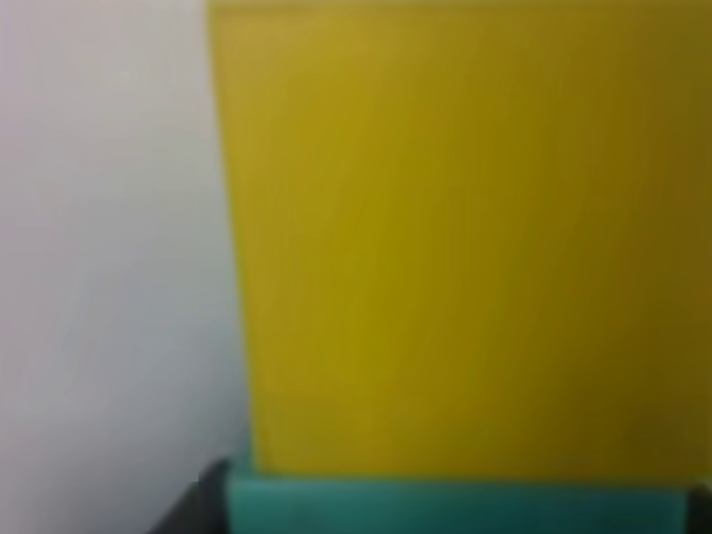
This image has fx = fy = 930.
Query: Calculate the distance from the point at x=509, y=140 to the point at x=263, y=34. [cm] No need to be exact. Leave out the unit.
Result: 2
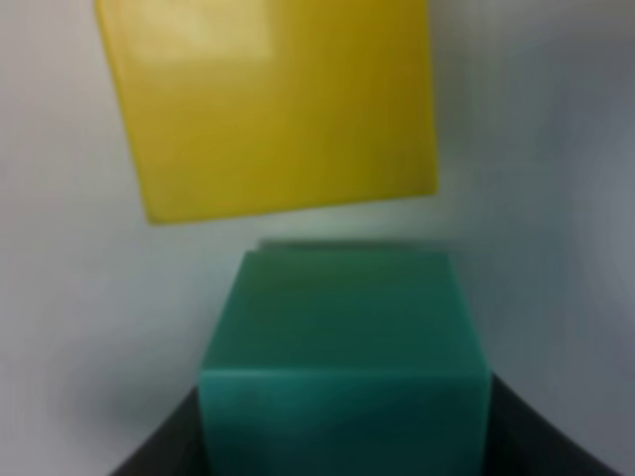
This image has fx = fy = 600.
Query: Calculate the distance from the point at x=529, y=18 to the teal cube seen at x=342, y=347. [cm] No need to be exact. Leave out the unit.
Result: 7
